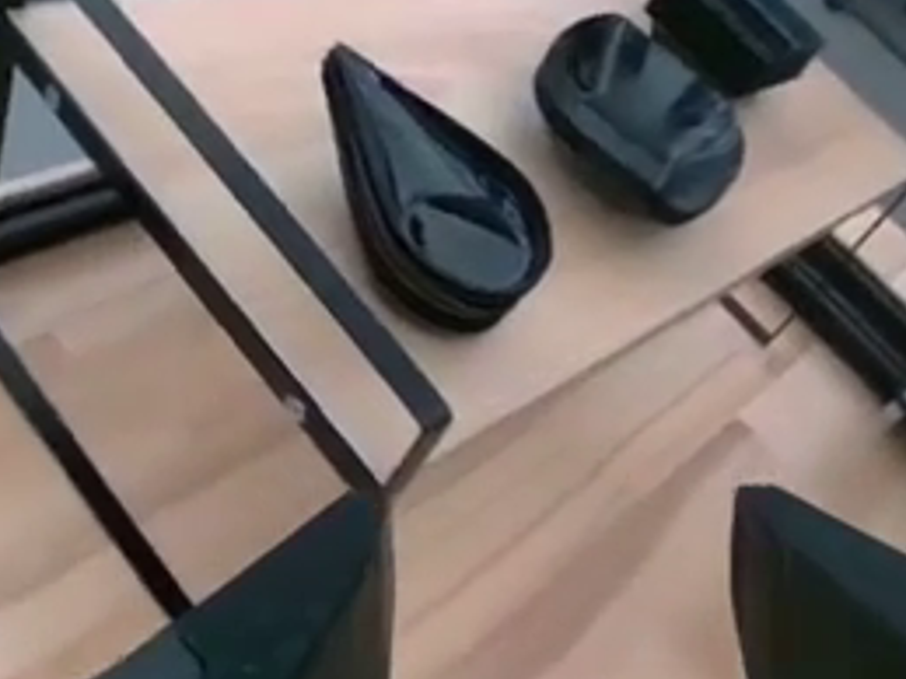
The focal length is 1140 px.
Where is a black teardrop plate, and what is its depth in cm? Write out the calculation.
Position in the image: (446, 211)
Edges: (361, 238), (467, 132)
Size in pixels = sqrt((467 - 361)^2 + (238 - 132)^2) = 150 px
Real size: about 4.8 cm
Depth = focal length * real size / size in pixels = 1140 * 4.8 / 150 = 36.5 cm
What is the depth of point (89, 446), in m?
0.44
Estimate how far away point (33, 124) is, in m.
0.48
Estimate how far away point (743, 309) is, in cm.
69.3
